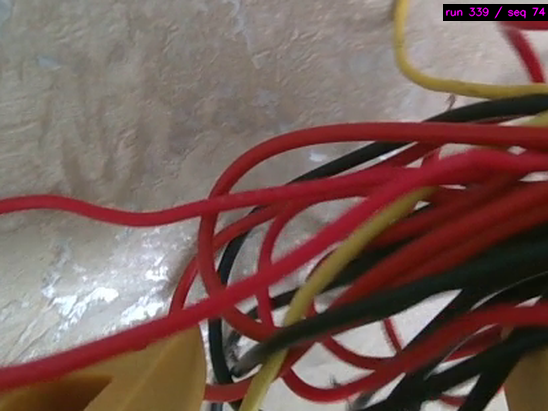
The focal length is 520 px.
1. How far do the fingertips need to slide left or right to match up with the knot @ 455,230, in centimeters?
1.4cm to the right
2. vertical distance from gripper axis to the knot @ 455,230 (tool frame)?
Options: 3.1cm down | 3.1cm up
3.1cm up
